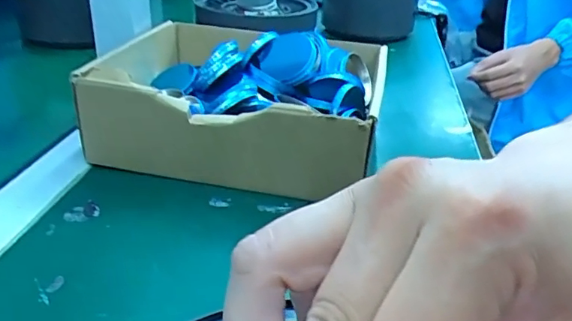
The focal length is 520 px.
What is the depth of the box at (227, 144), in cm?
41.9
